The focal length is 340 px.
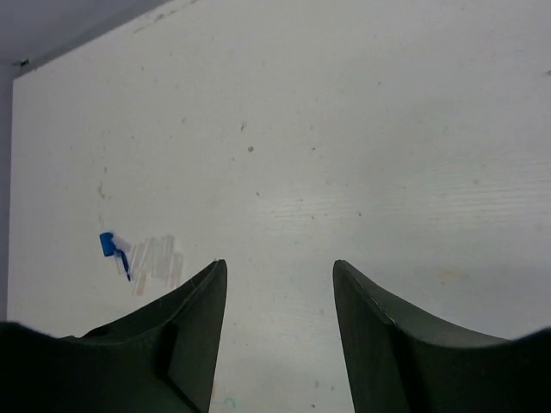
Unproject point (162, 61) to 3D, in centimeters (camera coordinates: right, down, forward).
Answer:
(-15.1, -18.9, 42.3)

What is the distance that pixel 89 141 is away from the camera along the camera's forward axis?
0.50 meters

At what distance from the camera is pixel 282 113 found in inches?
12.93

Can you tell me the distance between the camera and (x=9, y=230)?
0.64m

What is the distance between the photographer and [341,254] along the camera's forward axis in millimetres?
293

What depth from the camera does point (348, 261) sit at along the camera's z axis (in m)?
0.29

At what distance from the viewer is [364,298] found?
9.9cm

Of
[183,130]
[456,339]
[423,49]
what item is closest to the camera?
[456,339]

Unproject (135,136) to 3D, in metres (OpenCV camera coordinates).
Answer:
(-0.194, -0.100, 0.445)

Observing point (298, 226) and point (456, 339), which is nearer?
point (456, 339)

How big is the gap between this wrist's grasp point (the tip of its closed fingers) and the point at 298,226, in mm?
167

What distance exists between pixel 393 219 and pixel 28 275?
2.066ft

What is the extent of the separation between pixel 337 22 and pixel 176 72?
0.21m

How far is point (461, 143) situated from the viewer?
0.25 metres

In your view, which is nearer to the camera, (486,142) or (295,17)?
(486,142)

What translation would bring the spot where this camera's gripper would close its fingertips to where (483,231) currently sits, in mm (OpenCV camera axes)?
(144, -4, 90)

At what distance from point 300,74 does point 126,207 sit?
288 mm

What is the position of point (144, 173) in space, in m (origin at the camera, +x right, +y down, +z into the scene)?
(-0.177, -0.049, 0.433)

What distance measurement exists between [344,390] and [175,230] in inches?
9.83

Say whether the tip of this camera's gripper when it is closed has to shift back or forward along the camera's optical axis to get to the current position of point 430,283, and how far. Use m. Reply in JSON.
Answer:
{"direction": "forward", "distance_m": 0.106}

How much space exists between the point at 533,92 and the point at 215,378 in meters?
0.38

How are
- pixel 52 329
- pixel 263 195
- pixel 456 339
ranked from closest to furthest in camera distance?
pixel 456 339 < pixel 263 195 < pixel 52 329

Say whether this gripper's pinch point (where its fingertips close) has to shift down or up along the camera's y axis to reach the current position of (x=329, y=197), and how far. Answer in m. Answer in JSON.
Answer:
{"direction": "up", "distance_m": 0.031}

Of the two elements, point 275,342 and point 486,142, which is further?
point 275,342

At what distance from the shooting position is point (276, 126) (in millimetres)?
331

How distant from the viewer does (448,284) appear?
24.9 centimetres

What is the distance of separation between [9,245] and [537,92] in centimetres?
81.0
